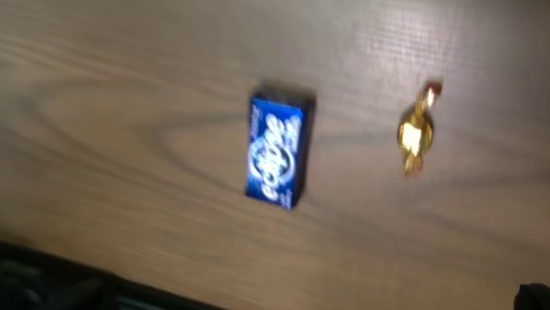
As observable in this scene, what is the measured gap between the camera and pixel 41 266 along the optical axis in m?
0.44

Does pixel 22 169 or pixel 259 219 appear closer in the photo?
pixel 259 219

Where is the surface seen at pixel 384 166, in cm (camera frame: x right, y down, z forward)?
(7.3, 0.8, 27.7)

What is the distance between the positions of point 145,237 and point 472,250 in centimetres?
26.7

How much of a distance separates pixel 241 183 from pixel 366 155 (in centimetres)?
9.9

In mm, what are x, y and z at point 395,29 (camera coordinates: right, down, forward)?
(69, -71, 237)

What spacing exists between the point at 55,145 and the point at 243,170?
16.5 cm

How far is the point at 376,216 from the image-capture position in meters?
0.30

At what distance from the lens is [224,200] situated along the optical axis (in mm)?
336

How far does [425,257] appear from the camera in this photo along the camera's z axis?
0.30 m

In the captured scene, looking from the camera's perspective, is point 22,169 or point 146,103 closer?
point 146,103

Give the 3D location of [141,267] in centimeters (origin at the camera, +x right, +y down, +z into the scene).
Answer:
(-12.0, 10.2, 40.4)

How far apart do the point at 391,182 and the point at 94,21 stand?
0.23 m

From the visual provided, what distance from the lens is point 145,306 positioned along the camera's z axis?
0.41 metres

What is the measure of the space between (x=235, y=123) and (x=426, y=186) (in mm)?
136

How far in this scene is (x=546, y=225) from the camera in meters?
0.26

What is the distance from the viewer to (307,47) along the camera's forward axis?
0.851 ft

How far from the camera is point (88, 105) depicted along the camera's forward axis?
1.106 ft

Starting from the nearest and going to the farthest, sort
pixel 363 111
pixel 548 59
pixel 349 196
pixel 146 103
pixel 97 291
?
pixel 97 291 → pixel 548 59 → pixel 363 111 → pixel 349 196 → pixel 146 103

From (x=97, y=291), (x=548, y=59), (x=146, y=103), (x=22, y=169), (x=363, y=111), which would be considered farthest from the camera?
(x=22, y=169)

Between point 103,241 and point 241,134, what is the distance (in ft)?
0.62

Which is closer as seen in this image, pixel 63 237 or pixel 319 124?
pixel 319 124

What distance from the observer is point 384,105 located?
25.9 centimetres
